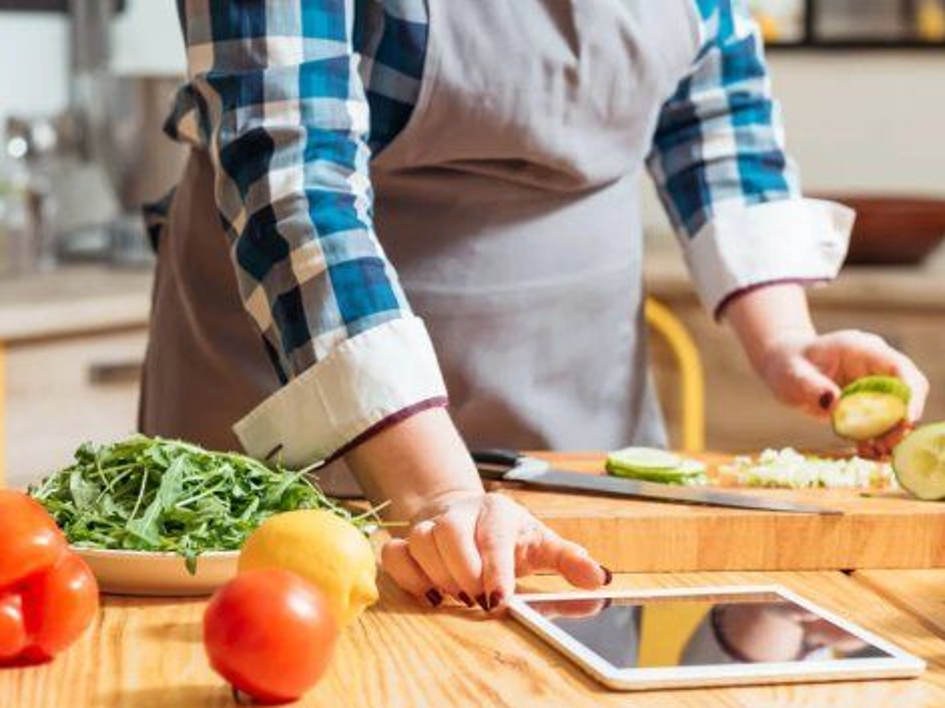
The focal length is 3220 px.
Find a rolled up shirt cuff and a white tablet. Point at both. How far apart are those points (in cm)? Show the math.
Rolled up shirt cuff: at (348, 396), depth ≈ 197.9 cm
White tablet: at (707, 638), depth ≈ 174.8 cm
Offset in the image plane ≈ 24.4 cm
Depth offset = 197.9 − 174.8 = 23.1 cm
Straight-line distance = √(offset in the image plane² + depth offset²) = √(24.4² + 23.1²) = 33.6 cm
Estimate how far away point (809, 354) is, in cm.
238.7
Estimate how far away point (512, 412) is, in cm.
245.7
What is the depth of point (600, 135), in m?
2.370
